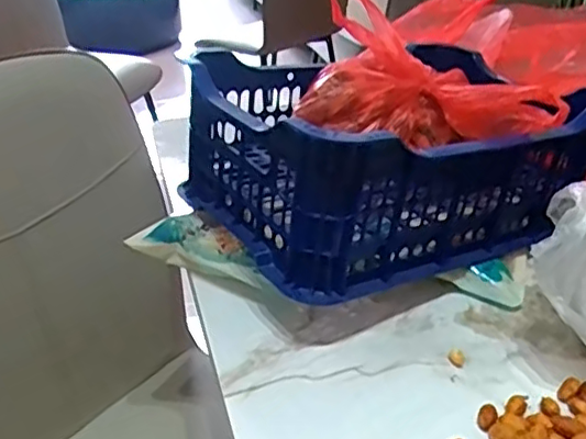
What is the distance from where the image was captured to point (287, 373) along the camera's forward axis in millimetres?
521

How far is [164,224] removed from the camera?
644 millimetres

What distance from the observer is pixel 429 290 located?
60.4 cm

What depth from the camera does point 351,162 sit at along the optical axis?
1.555 ft

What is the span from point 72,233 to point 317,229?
0.387 meters

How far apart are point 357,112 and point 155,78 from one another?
1618 mm

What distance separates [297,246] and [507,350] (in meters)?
0.193

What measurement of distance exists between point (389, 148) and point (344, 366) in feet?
0.579

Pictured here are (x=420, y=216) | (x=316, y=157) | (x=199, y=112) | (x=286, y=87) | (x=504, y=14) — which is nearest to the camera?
(x=316, y=157)

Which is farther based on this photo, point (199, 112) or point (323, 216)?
point (199, 112)

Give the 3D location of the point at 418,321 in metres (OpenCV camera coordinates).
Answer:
(0.108, 0.088, 0.573)

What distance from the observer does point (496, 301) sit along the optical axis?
0.581 metres

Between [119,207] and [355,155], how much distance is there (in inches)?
16.41

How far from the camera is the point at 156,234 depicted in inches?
25.36

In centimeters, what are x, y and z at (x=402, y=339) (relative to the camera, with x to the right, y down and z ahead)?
(9.1, 10.0, 55.2)

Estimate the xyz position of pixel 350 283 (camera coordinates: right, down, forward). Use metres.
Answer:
(0.046, 0.052, 0.534)

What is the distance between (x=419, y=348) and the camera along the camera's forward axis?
544mm

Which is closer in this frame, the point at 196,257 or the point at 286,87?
the point at 196,257

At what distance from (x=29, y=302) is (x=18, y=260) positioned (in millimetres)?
59

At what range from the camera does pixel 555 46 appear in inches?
36.18

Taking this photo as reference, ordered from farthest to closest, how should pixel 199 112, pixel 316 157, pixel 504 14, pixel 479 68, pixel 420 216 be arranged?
pixel 504 14 → pixel 479 68 → pixel 199 112 → pixel 420 216 → pixel 316 157

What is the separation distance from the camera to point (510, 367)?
0.526 meters

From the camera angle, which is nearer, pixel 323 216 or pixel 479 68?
pixel 323 216
